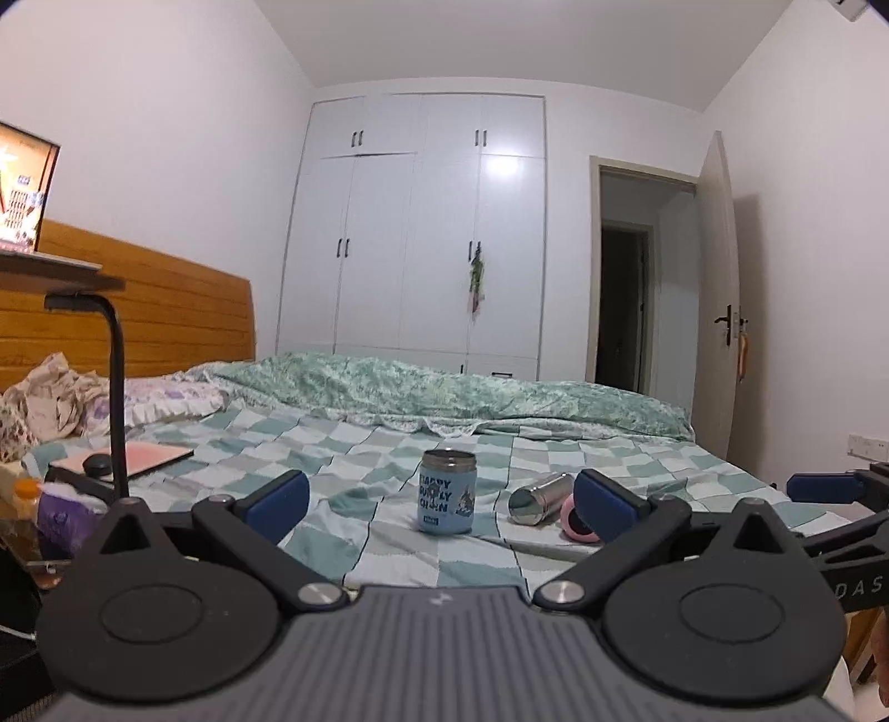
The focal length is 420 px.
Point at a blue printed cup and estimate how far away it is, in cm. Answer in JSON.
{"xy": [445, 492], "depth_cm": 54.7}
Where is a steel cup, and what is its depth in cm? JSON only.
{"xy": [537, 497], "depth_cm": 60.1}
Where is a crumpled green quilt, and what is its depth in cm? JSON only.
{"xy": [444, 389], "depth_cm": 146.1}
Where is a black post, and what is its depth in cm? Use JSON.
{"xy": [118, 389], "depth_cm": 33.1}
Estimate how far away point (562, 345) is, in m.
2.46
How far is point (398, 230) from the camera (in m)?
2.56
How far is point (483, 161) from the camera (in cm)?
248.1
